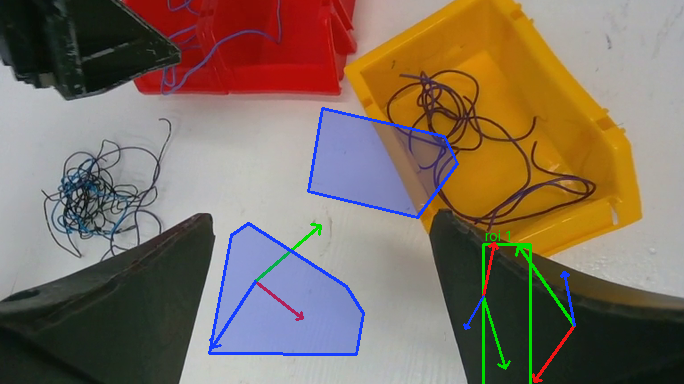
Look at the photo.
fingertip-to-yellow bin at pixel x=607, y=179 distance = 19.8 cm.
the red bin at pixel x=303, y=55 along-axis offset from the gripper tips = 26.2 cm.
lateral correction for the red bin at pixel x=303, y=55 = Left.
